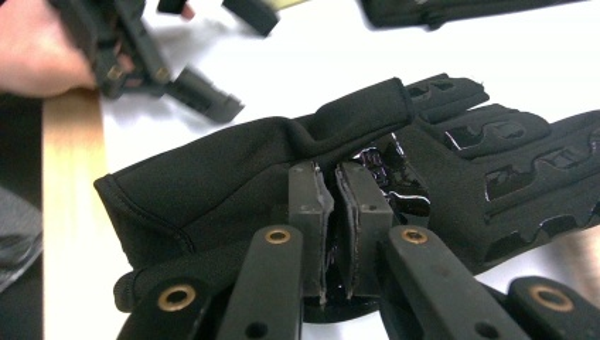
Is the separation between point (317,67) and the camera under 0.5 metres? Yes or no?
Yes.
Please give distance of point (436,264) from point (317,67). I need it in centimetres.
It's about 17.9 centimetres.
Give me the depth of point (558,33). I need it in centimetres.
Looks like 21.1 centimetres.
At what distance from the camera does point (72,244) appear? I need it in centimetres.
It's about 18.1 centimetres away.
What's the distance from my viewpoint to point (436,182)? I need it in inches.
About 4.9 inches from the camera.
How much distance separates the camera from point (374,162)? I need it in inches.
Its depth is about 5.0 inches.
